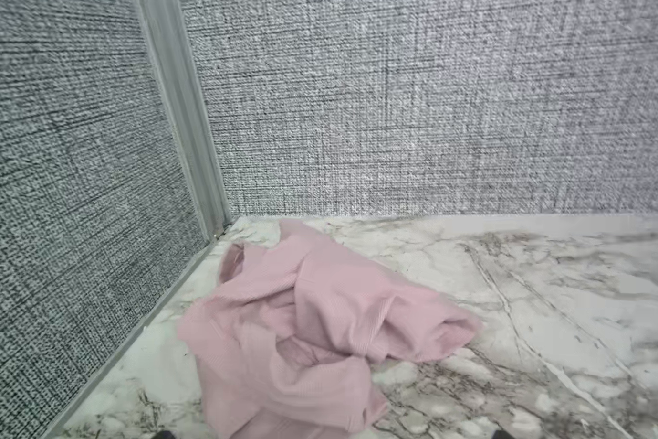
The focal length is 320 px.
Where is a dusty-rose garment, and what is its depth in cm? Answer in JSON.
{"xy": [307, 313], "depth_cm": 23.8}
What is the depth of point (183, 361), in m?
0.281
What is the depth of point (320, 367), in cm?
20.3
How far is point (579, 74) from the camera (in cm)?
40.5
